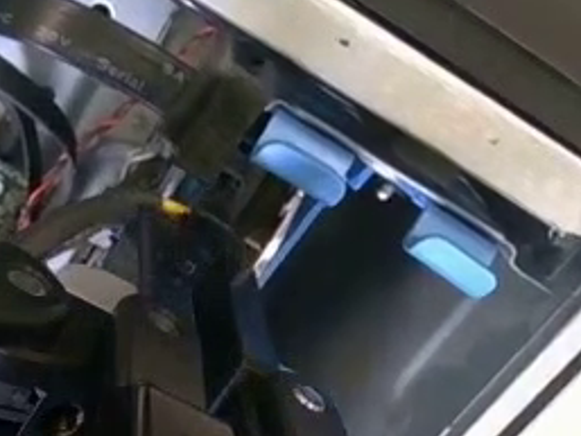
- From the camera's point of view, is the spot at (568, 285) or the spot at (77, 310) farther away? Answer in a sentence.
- From the camera's viewpoint, the farther of the spot at (77, 310) and the spot at (568, 285) is the spot at (568, 285).
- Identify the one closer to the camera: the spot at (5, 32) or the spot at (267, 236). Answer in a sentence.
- Of the spot at (5, 32) and the spot at (267, 236), the one in front from the camera's view is the spot at (5, 32).
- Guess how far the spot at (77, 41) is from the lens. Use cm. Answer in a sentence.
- Along the camera's viewing axis, the spot at (77, 41) is 11.7 centimetres out.
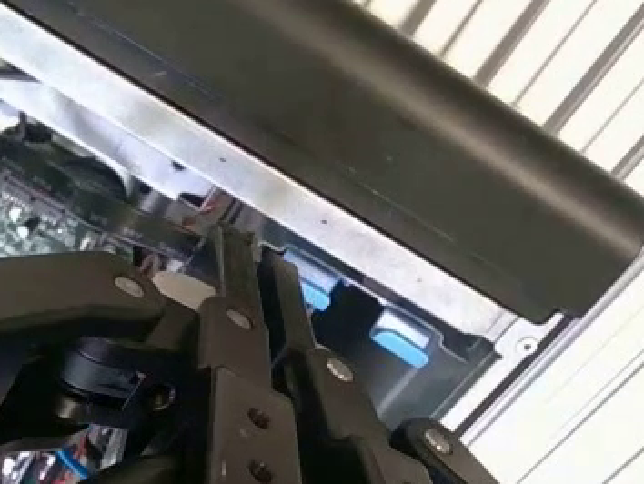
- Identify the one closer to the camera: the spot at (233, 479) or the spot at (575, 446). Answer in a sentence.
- Of the spot at (233, 479) and the spot at (575, 446), the one in front from the camera's view is the spot at (233, 479).
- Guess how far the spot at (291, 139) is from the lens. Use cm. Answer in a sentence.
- Along the camera's viewing axis, the spot at (291, 139) is 16.7 centimetres out.
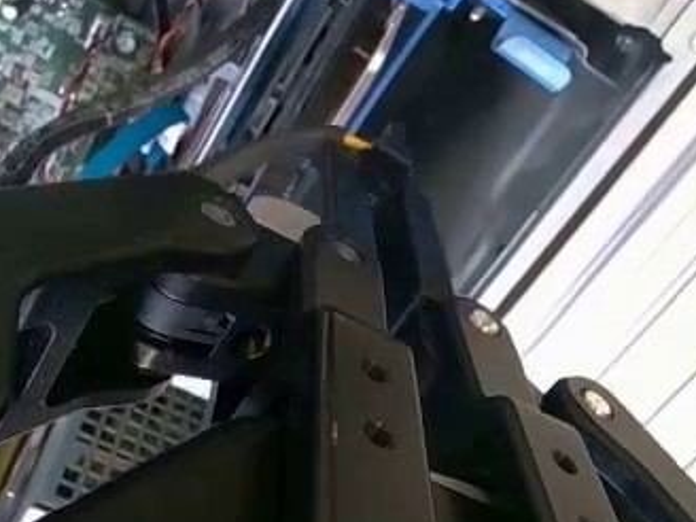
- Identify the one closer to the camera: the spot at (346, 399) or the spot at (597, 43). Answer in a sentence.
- Of the spot at (346, 399) and the spot at (597, 43), the one in front from the camera's view is the spot at (346, 399).
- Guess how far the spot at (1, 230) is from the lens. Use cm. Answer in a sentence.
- Along the camera's viewing axis, the spot at (1, 230) is 8.8 centimetres out.
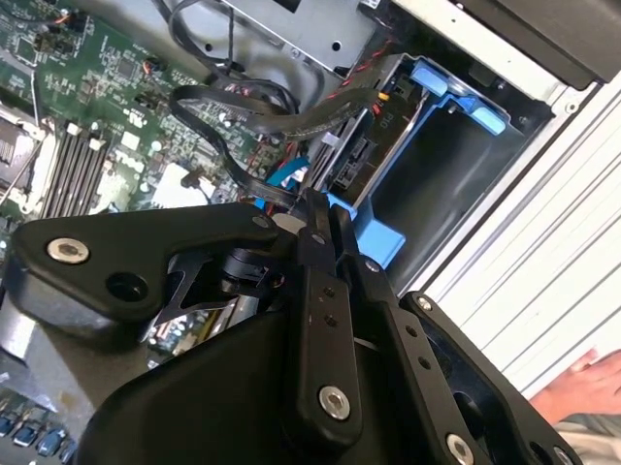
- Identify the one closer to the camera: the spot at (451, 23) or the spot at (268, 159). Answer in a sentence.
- Of the spot at (451, 23) and the spot at (268, 159), the one in front from the camera's view is the spot at (451, 23).
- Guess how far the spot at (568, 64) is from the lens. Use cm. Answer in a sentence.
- Along the camera's viewing axis, the spot at (568, 64) is 15.1 centimetres out.
